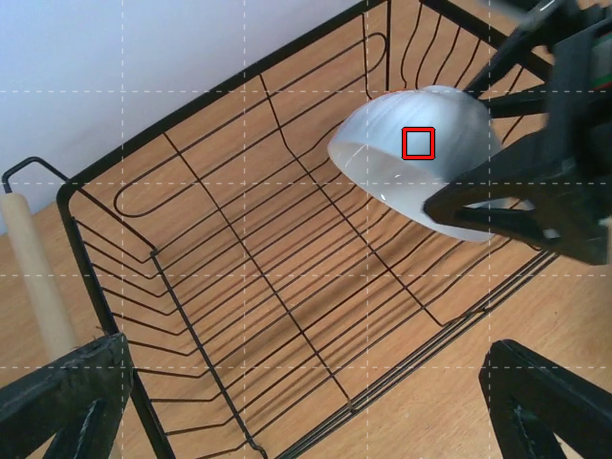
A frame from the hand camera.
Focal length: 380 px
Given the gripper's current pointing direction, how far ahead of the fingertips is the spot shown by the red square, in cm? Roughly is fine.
About 12cm
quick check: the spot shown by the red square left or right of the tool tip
Right
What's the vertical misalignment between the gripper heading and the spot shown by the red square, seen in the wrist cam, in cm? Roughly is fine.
Up: 3cm
